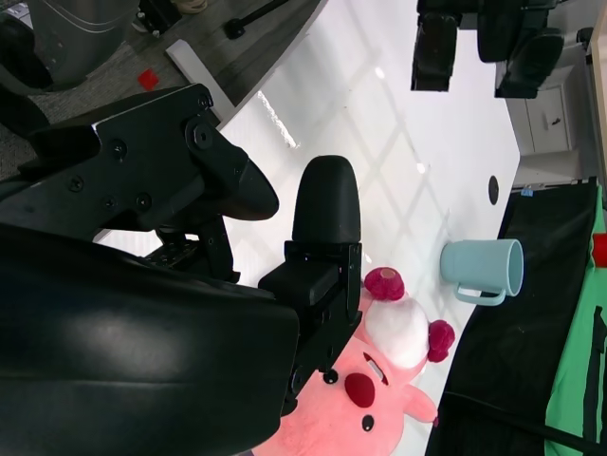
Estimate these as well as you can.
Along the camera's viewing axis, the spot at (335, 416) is 28.4 cm out.
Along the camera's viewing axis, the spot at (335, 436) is 27.9 cm out.
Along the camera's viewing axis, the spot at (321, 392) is 28.7 cm out.
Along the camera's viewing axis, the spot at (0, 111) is 69.2 cm out.
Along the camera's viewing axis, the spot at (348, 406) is 29.3 cm out.
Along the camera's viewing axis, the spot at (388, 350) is 33.9 cm out.
